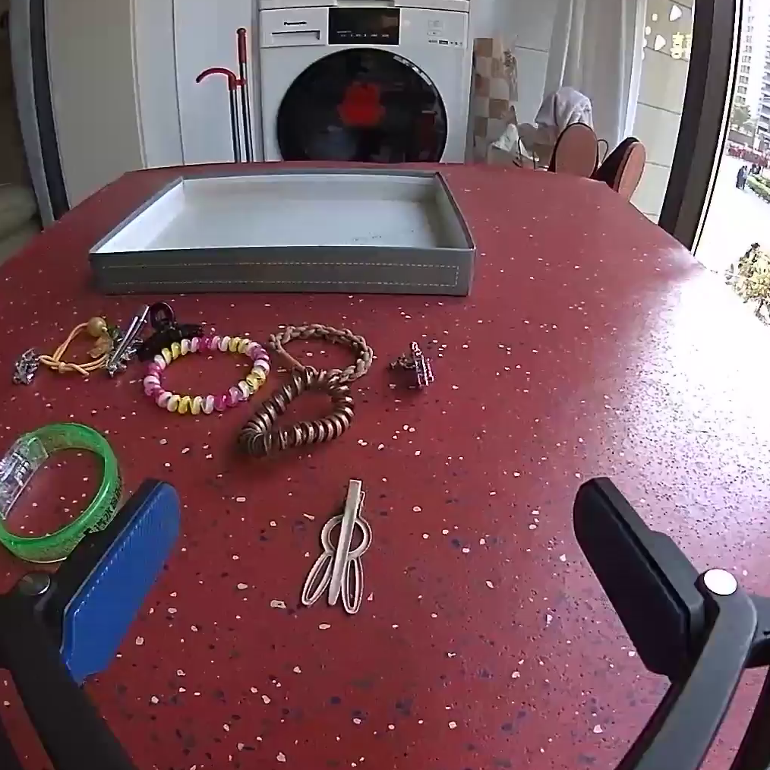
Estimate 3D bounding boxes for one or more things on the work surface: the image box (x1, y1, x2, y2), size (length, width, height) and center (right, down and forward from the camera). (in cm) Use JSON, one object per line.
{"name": "brown coil hair tie", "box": [239, 368, 354, 457], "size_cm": [6.1, 3.7, 2.0], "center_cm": [-4.0, 1.7, 21.6]}

